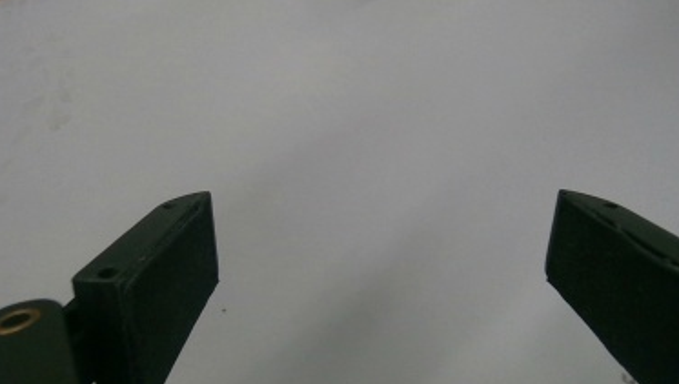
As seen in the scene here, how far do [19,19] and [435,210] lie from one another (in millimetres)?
343

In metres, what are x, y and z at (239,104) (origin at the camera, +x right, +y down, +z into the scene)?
(-0.057, -0.050, 0.225)

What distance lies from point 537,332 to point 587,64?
152 millimetres

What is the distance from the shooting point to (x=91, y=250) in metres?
0.18

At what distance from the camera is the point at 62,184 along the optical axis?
0.679 feet

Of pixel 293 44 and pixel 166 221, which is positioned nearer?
pixel 166 221

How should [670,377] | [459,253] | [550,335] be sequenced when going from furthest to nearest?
[459,253] → [550,335] → [670,377]

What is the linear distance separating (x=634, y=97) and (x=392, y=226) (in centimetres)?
14.3

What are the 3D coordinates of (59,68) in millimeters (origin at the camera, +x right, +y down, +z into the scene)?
(-188, -83, 261)

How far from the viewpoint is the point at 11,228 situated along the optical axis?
0.640 feet

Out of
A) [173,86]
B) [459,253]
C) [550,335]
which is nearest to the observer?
[550,335]

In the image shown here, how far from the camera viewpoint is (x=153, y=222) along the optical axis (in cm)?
8.2

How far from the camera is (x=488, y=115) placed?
202 mm

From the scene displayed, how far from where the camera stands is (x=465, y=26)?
0.24m

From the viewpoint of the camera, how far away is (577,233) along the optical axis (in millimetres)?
86

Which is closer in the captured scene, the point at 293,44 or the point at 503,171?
the point at 503,171

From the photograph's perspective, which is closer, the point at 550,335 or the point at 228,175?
the point at 550,335

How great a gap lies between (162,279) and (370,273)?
0.10m

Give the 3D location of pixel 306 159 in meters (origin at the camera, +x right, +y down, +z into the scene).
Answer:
(-0.016, -0.016, 0.199)

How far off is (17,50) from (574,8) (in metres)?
0.38

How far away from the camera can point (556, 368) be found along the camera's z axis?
0.454 ft

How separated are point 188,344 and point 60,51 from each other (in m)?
0.24

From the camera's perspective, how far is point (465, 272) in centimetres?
16.0
